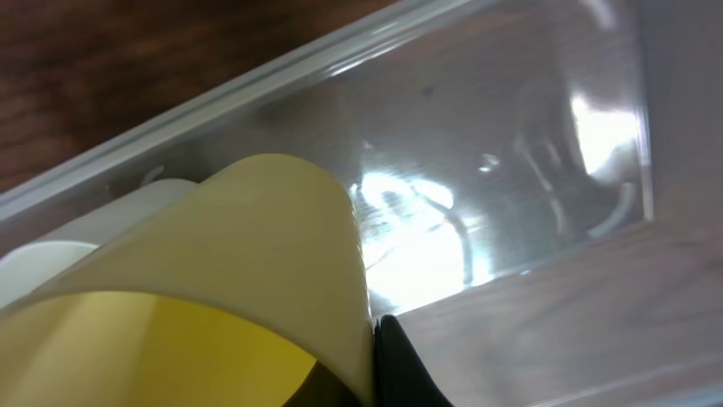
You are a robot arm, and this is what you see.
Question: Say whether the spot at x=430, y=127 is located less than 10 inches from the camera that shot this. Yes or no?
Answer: Yes.

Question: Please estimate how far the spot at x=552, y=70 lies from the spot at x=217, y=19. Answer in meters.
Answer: I'd say 0.166 meters.

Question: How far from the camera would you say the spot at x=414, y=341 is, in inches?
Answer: Looks like 10.3 inches.

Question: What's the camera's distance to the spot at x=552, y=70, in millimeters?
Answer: Its depth is about 185 millimeters.

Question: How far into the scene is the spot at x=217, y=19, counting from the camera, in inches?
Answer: Approximately 6.7 inches.

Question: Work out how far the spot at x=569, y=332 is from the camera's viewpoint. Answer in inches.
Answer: Depth: 10.4 inches.

